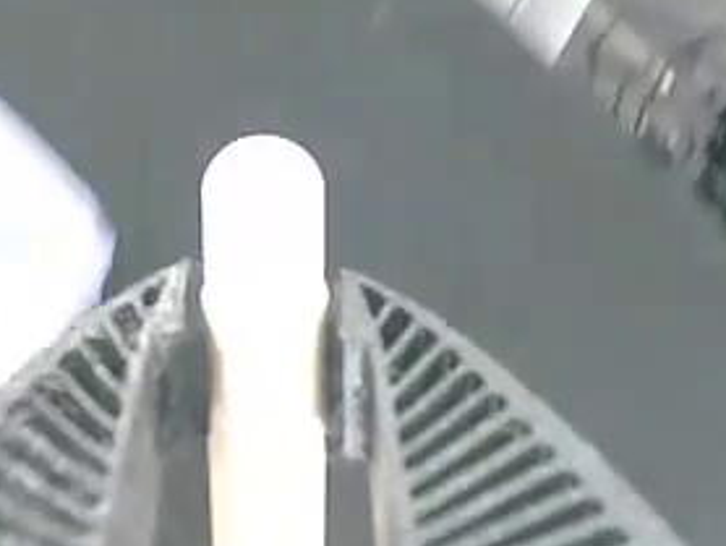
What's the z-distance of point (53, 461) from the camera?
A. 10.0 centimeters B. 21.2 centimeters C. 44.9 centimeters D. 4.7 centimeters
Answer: A
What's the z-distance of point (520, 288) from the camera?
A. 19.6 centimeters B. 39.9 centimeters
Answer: B
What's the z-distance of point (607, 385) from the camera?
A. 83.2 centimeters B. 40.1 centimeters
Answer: B
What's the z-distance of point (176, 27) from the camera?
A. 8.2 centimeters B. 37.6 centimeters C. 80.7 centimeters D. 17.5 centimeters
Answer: B
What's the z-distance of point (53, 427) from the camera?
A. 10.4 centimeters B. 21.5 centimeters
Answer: A
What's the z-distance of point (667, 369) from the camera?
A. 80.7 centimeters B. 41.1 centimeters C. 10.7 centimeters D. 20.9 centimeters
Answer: B
